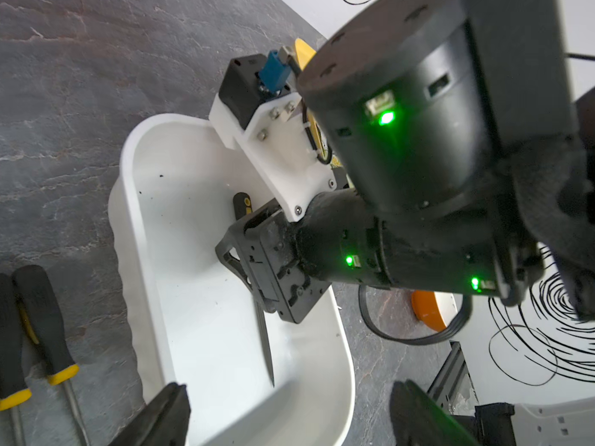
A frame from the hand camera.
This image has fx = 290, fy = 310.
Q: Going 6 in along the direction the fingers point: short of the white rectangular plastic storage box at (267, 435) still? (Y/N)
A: N.
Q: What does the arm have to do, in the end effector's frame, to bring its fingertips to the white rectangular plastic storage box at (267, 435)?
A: You'd move 1.8 cm left, 16.2 cm down and 7.9 cm forward.
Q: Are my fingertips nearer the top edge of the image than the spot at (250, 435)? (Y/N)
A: Y.
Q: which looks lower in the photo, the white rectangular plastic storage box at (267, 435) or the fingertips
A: The white rectangular plastic storage box at (267, 435) is lower in the photo.
